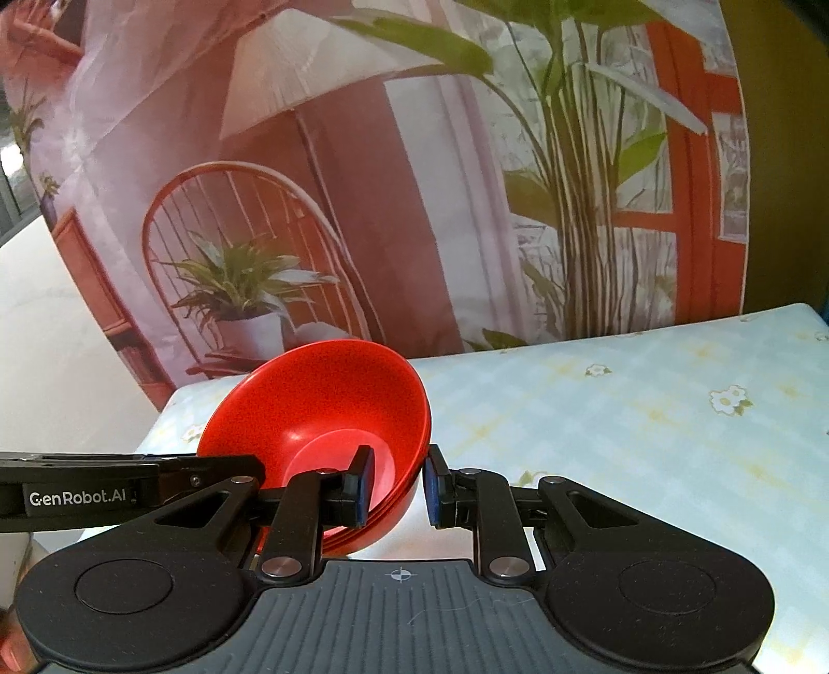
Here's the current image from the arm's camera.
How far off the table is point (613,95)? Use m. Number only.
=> 0.257
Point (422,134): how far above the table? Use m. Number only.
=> 0.246
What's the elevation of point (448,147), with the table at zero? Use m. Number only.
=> 0.225
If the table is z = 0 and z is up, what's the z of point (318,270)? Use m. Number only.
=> 0.114
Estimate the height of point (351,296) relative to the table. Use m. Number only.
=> 0.064
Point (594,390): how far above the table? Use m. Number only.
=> 0.000
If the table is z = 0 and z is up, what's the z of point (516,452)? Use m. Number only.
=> 0.000
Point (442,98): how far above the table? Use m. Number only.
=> 0.280
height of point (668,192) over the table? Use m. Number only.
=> 0.148
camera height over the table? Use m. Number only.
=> 0.251
